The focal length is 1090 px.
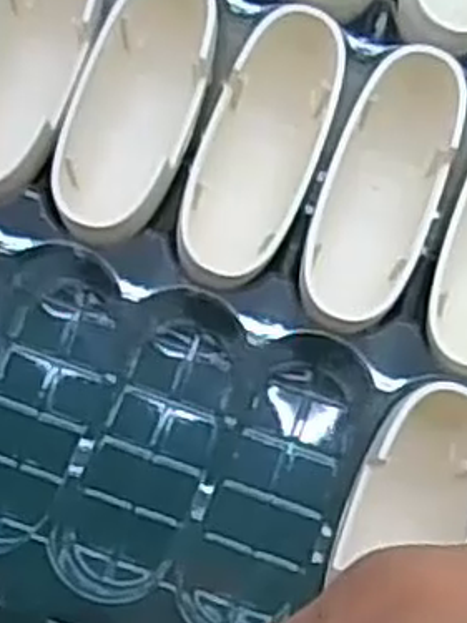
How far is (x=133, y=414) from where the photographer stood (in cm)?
27.2

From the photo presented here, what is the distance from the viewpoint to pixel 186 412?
0.273 meters

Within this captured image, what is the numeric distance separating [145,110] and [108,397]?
0.077 meters

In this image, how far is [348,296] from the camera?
25.5 cm

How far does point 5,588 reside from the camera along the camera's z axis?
0.859 feet

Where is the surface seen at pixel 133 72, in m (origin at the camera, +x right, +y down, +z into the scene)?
(-0.026, -0.061, 0.289)

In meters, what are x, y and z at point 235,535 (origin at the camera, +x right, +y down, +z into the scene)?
(0.000, 0.055, 0.266)

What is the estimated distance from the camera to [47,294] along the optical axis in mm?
278

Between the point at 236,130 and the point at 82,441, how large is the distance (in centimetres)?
8.6

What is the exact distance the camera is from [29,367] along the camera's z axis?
0.275 m

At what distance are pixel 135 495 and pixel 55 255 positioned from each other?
0.065m

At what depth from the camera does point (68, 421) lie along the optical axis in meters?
0.271

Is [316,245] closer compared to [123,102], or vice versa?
[316,245]

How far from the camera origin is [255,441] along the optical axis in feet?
0.887

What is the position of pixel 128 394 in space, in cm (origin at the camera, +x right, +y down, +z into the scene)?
(-2.6, 2.1, 27.3)

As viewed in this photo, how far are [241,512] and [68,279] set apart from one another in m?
0.074

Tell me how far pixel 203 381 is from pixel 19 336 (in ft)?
0.158

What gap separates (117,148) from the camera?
0.287 meters

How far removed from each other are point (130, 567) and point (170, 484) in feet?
0.074
